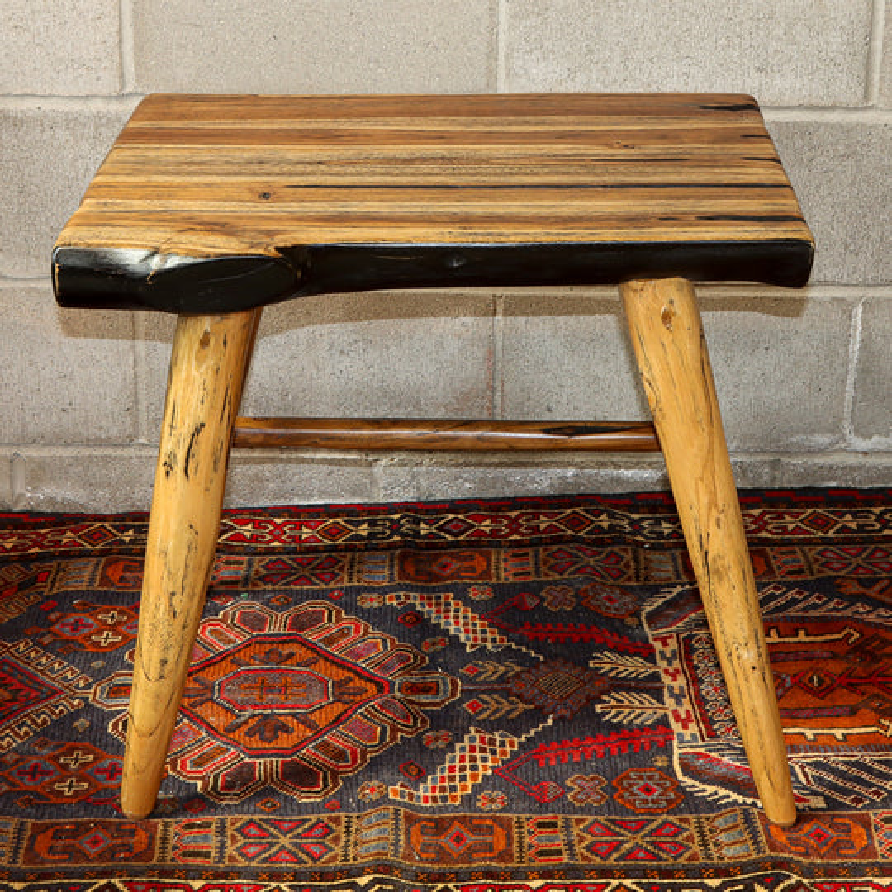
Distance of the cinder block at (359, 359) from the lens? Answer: around 2.14 m
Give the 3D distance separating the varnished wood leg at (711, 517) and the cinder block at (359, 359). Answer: around 0.68 m
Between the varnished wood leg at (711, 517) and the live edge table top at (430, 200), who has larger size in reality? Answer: the live edge table top
